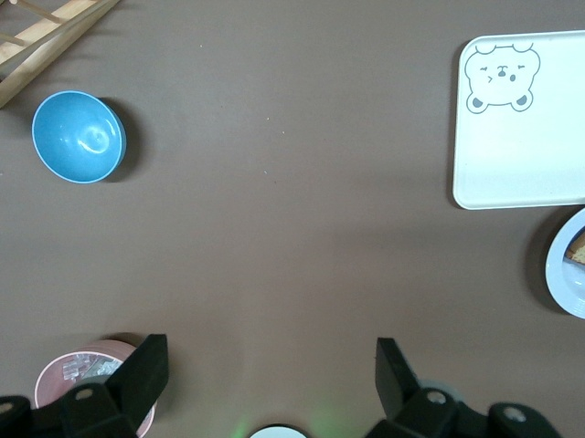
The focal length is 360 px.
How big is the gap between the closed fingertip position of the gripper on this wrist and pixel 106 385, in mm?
72

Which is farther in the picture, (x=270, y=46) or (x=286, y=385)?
(x=286, y=385)

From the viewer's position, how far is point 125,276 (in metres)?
0.632

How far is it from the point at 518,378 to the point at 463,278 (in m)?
0.240

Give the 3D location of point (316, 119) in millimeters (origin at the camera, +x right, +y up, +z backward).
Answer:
(34, 167, -567)

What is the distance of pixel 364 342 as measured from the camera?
2.155ft

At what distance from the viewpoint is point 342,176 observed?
588 mm

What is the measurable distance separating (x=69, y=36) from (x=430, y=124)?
572mm

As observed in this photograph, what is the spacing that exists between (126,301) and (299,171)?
0.393 metres

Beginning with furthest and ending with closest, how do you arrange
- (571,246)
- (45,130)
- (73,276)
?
(73,276) → (571,246) → (45,130)

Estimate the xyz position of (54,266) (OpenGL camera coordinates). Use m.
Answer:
(-0.432, -0.079, -0.629)

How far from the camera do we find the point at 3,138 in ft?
1.901

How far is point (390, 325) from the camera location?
2.125ft

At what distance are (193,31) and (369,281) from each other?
1.641 ft

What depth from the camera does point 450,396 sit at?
0.107 m

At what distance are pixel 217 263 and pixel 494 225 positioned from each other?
1.586 feet

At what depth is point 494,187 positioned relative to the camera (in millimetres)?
586

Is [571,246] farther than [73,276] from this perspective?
No

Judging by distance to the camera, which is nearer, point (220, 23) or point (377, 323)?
point (220, 23)

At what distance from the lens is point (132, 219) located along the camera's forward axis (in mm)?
608

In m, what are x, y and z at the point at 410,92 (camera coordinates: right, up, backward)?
(0.182, 0.206, -0.557)

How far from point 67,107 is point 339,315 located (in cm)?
55.9

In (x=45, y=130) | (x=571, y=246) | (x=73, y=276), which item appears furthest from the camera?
(x=73, y=276)

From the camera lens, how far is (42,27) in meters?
0.495

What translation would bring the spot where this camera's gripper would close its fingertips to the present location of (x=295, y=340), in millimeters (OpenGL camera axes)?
(11, -157, -493)

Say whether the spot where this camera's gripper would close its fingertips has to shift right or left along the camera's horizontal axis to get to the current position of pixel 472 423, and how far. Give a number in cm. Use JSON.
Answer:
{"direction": "right", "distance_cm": 6.1}

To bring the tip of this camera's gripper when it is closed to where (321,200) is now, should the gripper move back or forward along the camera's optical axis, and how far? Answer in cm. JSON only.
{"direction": "forward", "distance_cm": 43.3}
